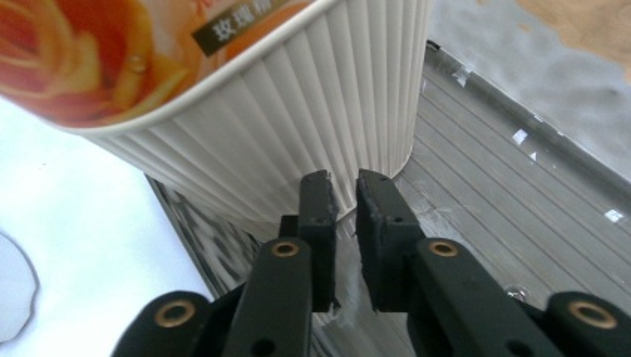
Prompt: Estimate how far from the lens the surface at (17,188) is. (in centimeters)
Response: Close to 21.7 cm.

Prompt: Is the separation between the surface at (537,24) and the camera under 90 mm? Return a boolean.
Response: False

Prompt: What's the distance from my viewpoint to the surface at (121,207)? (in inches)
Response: About 7.6 in.

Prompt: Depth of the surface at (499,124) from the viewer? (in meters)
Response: About 0.163 m.

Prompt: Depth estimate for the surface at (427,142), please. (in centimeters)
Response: Depth: 16.8 cm.

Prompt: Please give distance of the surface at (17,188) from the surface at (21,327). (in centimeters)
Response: About 9.4 cm.

